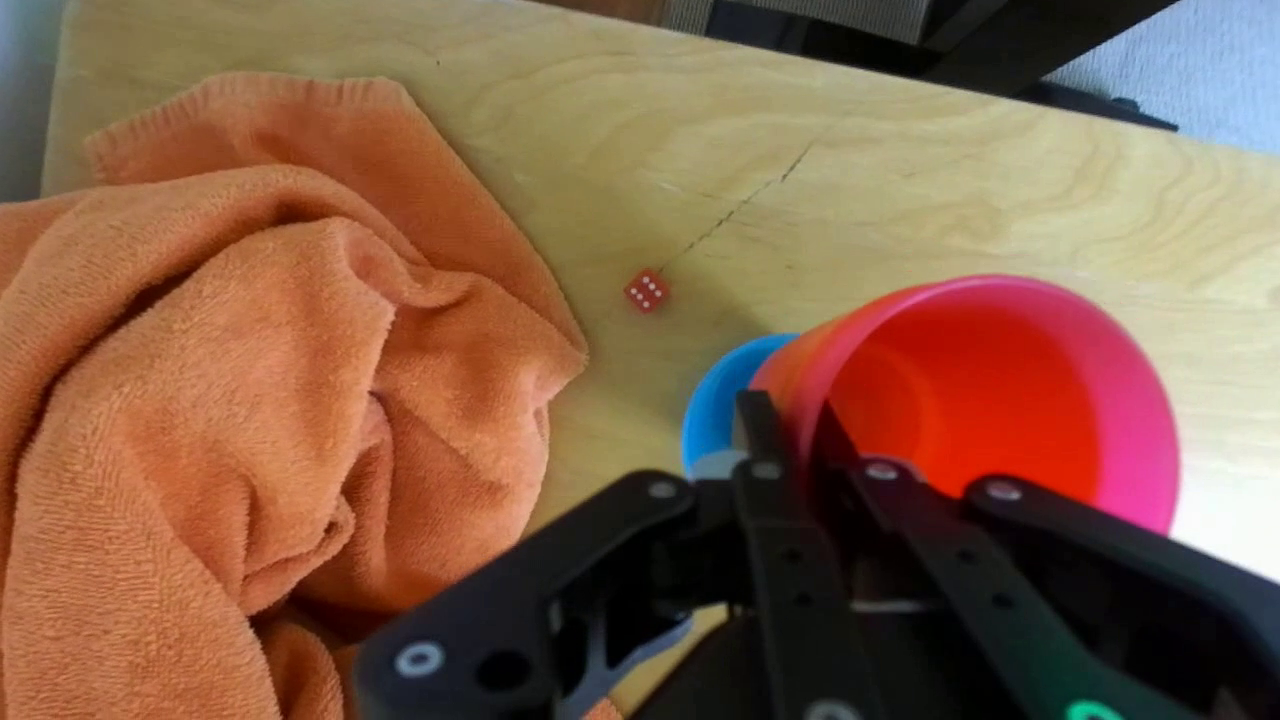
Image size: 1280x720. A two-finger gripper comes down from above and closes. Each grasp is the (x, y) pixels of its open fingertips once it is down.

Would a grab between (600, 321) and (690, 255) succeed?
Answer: Yes

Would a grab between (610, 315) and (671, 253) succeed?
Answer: Yes

